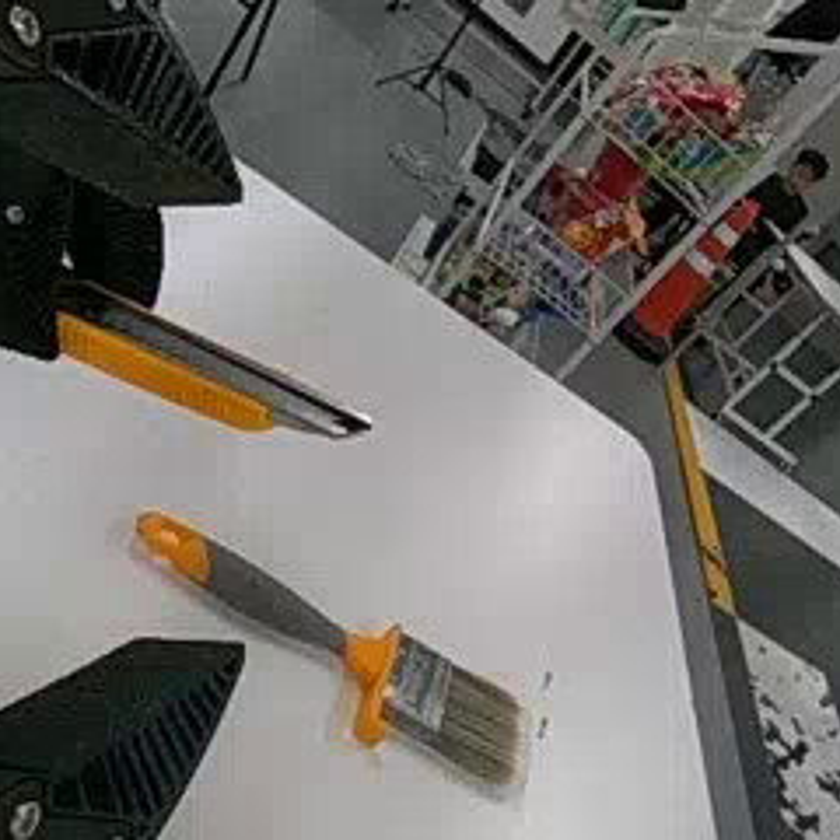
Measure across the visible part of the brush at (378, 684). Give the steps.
Real span: about 20.9 cm
Edge pixels: (171, 566), (524, 767)
Span in the image = sqrt((524 - 171)^2 + (767 - 566)^2) = 406 px
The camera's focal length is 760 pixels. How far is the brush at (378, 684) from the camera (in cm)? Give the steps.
Distance from the camera = focal length * real span / span in the image = 760 * 20.9 / 406 = 39.1 cm
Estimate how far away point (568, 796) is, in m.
0.43
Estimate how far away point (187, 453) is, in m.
0.42
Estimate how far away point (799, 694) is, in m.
2.25
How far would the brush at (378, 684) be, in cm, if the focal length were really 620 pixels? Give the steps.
Distance from the camera = focal length * real span / span in the image = 620 * 20.9 / 406 = 31.9 cm
